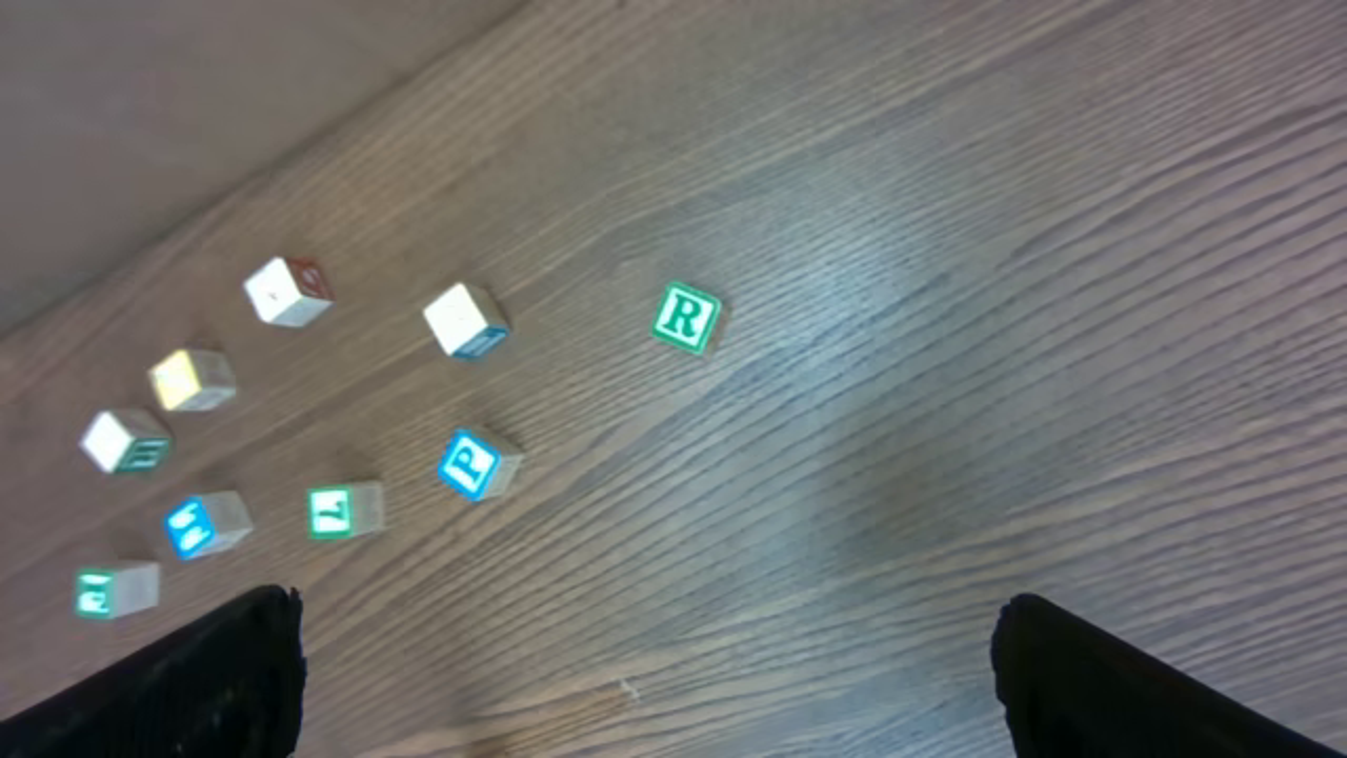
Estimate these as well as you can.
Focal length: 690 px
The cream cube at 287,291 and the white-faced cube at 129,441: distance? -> I get 15.3 cm.
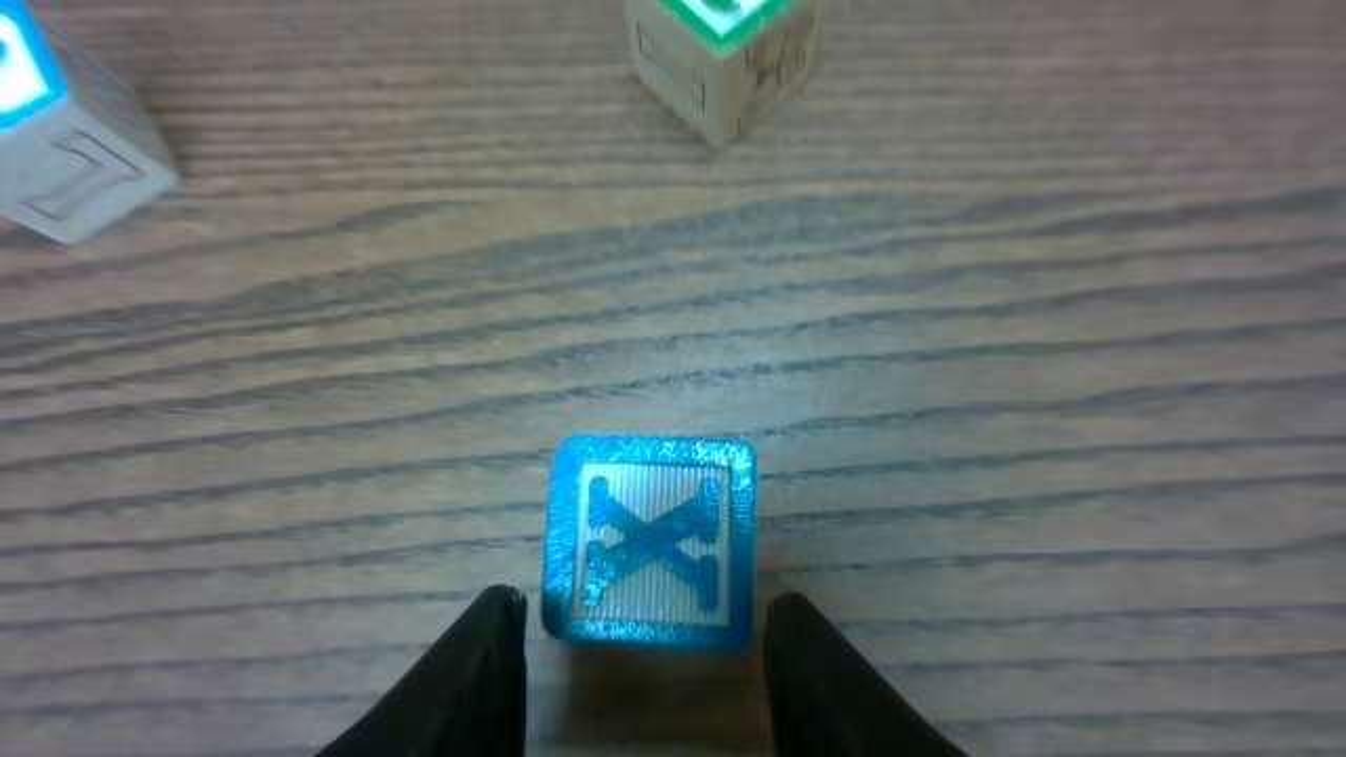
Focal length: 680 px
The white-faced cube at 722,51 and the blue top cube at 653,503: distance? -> I get 8.1 cm.
